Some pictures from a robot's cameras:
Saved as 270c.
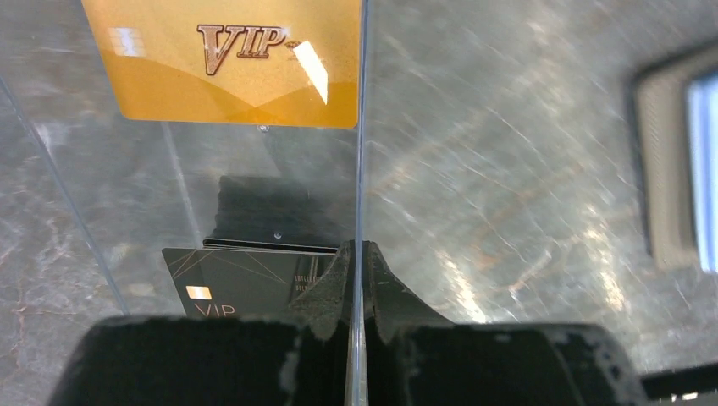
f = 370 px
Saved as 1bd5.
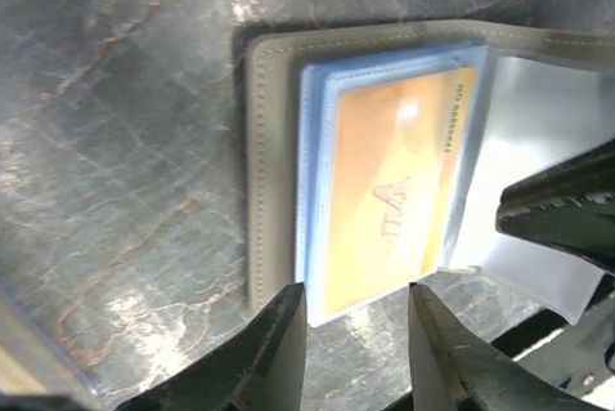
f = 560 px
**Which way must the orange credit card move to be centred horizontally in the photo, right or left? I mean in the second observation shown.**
left

